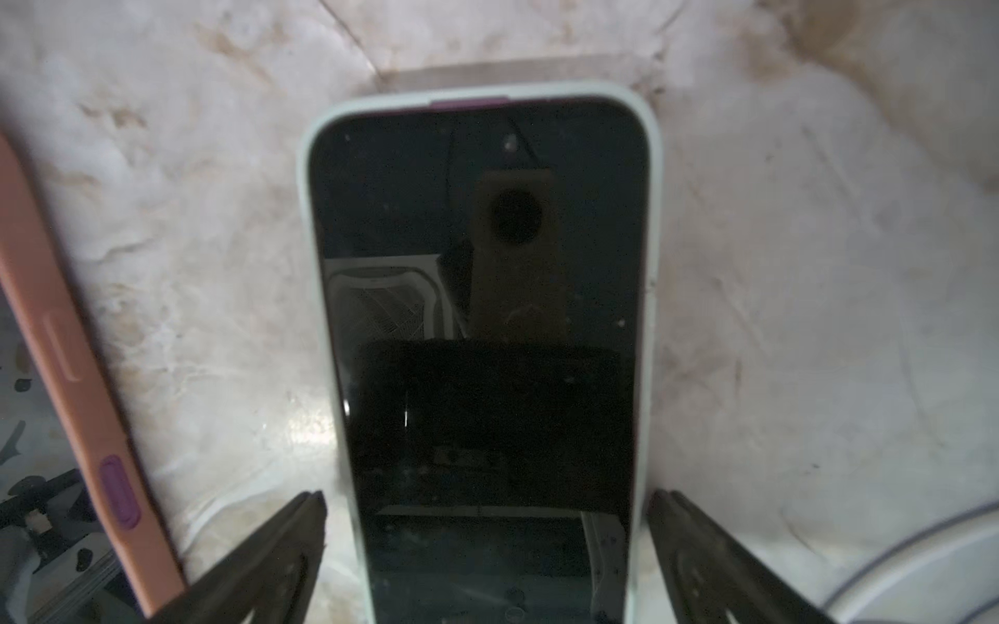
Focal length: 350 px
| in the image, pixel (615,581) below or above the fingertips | below |
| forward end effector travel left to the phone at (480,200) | 0.5 inches |
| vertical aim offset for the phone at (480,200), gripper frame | 2.9 inches up |
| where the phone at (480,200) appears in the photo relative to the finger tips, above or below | above |
